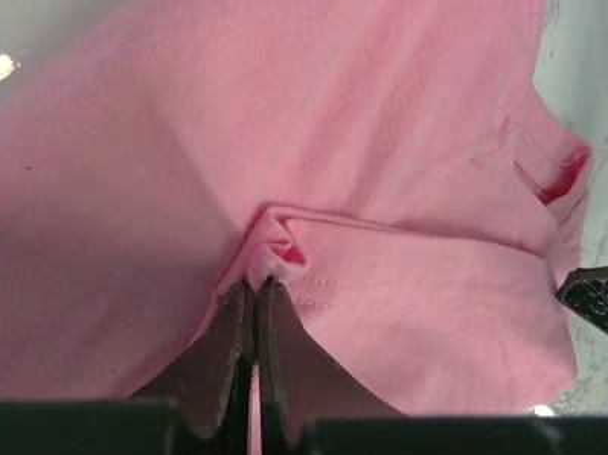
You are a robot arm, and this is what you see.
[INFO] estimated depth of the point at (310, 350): 0.101m
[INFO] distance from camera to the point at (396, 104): 0.163m
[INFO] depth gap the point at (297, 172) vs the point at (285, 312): 0.024m
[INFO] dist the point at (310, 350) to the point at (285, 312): 0.023m
